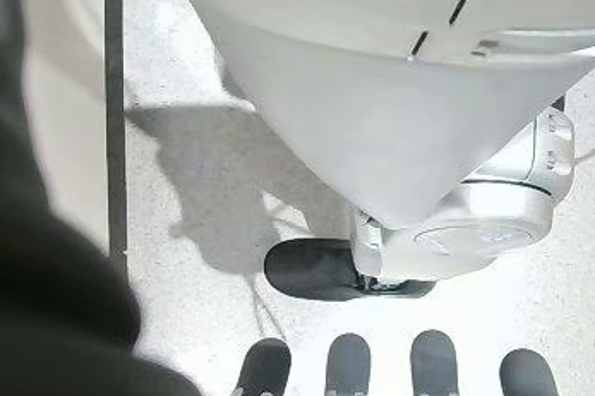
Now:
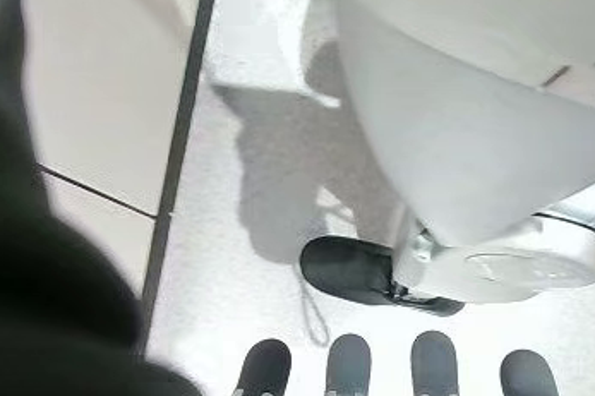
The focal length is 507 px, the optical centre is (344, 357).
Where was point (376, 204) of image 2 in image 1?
[326, 201]
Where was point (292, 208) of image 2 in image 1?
[245, 220]
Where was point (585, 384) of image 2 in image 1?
[566, 332]
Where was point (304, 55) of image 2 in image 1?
[219, 67]
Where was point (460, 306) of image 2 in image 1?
[431, 285]
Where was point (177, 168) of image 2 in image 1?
[121, 205]
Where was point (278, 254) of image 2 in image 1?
[242, 269]
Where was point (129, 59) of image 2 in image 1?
[48, 108]
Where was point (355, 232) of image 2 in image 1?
[311, 231]
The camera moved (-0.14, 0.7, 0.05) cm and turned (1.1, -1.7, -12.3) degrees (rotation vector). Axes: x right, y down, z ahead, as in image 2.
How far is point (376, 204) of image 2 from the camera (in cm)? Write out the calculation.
Match in image 1: (326, 201)
Lens distortion: small
Corrected for the turn = (326, 201) rotated by (-1.1, 1.7, 12.3) degrees = (373, 213)
Disparity in y = 213 - 204 = 9 px, too small to triangulate
Depth ≈ 49.4 cm
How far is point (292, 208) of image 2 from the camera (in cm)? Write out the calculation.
Match in image 1: (245, 220)
Lens distortion: small
Corrected for the turn = (245, 220) rotated by (-1.1, 1.7, 12.3) degrees = (291, 215)
Disparity in y = 215 - 208 = 7 px, too small to triangulate
Depth ≈ 49.3 cm
